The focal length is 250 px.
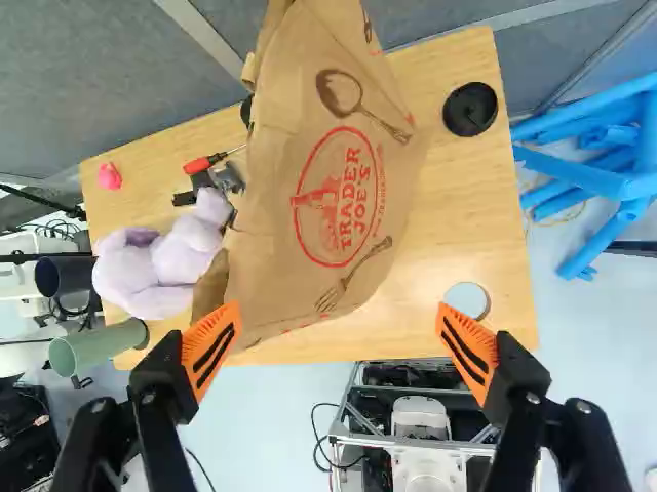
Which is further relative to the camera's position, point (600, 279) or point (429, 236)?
point (600, 279)

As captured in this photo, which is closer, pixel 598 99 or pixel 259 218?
pixel 259 218

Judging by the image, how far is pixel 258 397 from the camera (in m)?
1.350

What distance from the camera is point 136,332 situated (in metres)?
0.614

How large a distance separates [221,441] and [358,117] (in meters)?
1.850

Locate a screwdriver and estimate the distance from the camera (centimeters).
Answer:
(206,163), 55.2 centimeters

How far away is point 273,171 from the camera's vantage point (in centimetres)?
22.6

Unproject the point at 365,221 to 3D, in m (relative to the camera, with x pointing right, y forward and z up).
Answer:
(0.045, 0.390, 0.053)

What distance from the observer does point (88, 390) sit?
1692 mm

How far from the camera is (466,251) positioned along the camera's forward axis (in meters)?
0.455

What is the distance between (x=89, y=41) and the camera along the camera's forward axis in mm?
368

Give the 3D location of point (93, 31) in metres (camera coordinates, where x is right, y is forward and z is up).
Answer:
(-0.374, 0.353, 0.344)

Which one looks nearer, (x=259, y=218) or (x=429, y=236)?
(x=259, y=218)

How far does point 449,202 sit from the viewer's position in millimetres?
457

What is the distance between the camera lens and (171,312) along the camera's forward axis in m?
0.503

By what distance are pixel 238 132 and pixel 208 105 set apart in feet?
0.397

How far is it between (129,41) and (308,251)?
46.8cm

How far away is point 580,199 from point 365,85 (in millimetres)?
1126
